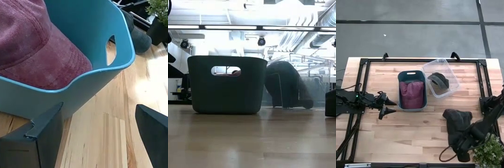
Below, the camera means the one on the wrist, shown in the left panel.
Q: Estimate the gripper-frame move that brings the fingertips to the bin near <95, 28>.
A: Left: 0.5 cm, up: 5.9 cm and forward: 15.2 cm.
